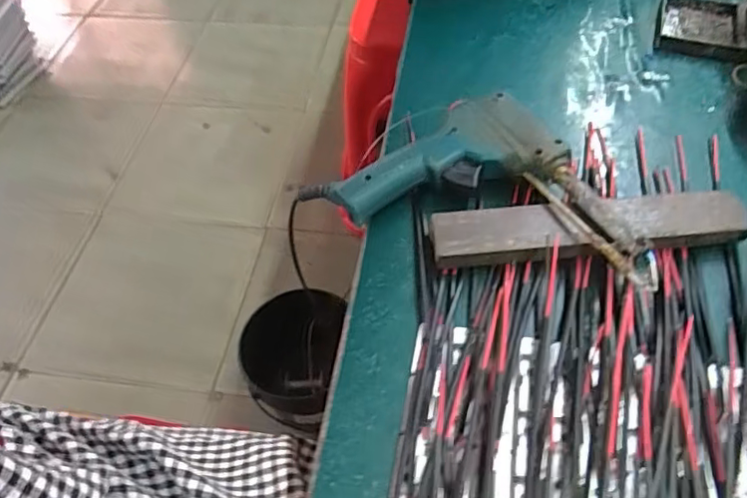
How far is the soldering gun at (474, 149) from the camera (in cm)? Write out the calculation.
Opposite edges: (296, 199), (657, 281)
Actual size ≈ 25.6 cm
Apparent size = √((657 − 296)² + (281 − 199)²) = 370 px
Focal length ≈ 580 px
Distance from the camera = focal length × actual size ÷ apparent size = 580 × 25.6 ÷ 370 = 40.1 cm
